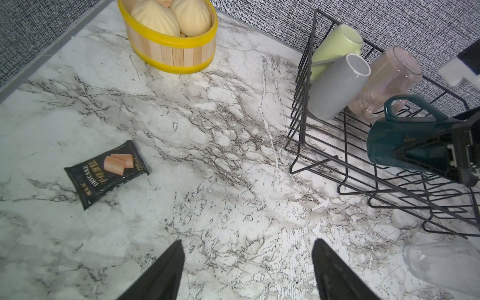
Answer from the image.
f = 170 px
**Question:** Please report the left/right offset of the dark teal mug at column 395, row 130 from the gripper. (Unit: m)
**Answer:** Just about 0.217 m right.

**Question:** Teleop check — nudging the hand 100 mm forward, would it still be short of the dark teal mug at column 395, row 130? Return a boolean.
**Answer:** true

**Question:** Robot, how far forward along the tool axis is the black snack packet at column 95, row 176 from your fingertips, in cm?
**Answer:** About 10.5 cm along the axis.

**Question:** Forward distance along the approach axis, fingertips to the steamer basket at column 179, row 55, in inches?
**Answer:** That'd be 10.4 in.

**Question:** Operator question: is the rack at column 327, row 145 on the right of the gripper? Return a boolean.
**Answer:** true

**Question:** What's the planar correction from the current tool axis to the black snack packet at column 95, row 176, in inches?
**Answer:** Move 7.1 in left and 1.0 in down.

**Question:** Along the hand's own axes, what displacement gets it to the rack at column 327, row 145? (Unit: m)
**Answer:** Move the gripper 0.180 m right, 0.063 m down and 0.272 m forward.

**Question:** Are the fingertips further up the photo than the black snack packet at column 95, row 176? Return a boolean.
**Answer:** False.

